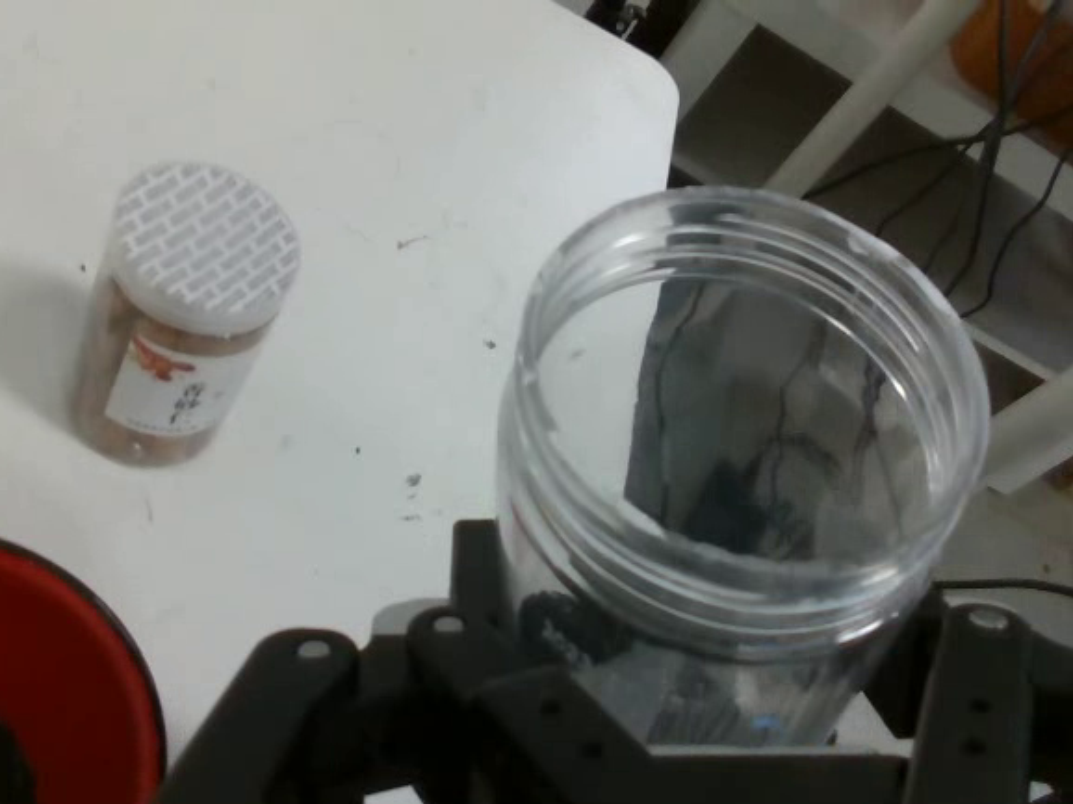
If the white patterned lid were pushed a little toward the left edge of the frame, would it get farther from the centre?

Yes

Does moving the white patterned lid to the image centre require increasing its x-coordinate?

Yes

